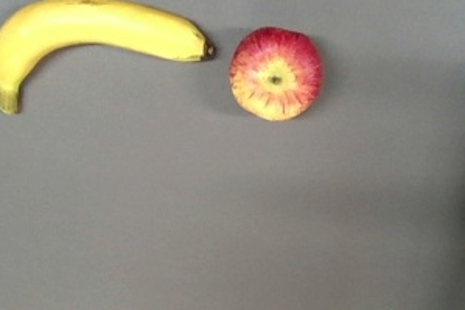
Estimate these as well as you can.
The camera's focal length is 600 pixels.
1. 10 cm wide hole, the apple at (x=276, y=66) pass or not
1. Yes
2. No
1
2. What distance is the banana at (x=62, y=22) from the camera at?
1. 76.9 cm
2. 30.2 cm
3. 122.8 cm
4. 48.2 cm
4
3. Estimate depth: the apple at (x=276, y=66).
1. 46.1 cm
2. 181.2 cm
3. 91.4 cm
1
